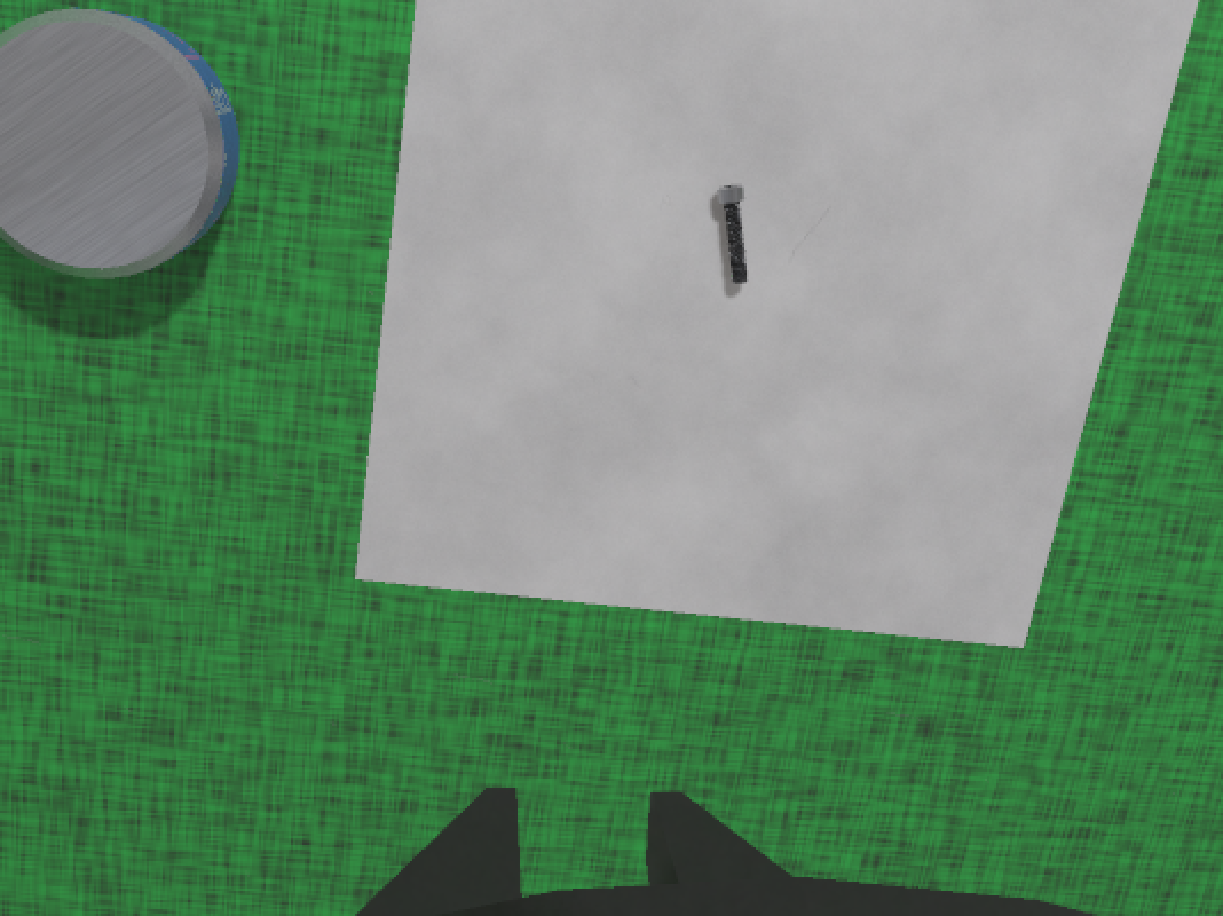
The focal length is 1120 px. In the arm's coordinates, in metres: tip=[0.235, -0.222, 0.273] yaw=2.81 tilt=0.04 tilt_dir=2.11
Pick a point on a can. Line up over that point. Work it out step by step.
Can: at (95, 143)
Spot straight below the gripper: (491, 268)
Error right in the image: about -0.128 m
Error up in the image: about 0.044 m
Image right, in the arm's axes = (cos(yaw), sin(yaw)) = (cos(2.81), sin(2.81)) = (-0.946, 0.326)
Image up, in the arm's axes = (-sin(yaw), cos(yaw)) = (-0.326, -0.946)
Move = error right * image right + error up * image up = -0.128 * (-0.946, 0.326) + 0.044 * (-0.326, -0.946) = (0.107, -0.083) m
Goal = tip + move = (0.235, -0.222) + (0.107, -0.083) = (0.342, -0.305) m
Distance to move = sqrt(0.107^2 + (-0.083)^2) = 0.135 m
Lined up already (within 0.02 m)? 0.135 >= 0.02, so no
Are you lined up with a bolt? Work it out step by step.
Bolt: at (734, 230)
Spot straight below the gripper: (491, 268)
Error right in the image: about 0.085 m
Error up in the image: about 0.017 m
Image right, in the arm's axes = (cos(yaw), sin(yaw)) = (cos(2.81), sin(2.81)) = (-0.946, 0.326)
Image up, in the arm's axes = (-sin(yaw), cos(yaw)) = (-0.326, -0.946)
Move = error right * image right + error up * image up = 0.085 * (-0.946, 0.326) + 0.017 * (-0.326, -0.946) = (-0.086, 0.012) m
Goal = tip + move = (0.235, -0.222) + (-0.086, 0.012) = (0.149, -0.210) m
Distance to move = sqrt((-0.086)^2 + 0.012^2) = 0.087 m
Lined up (within 0.02 m)? 0.087 >= 0.02, so no
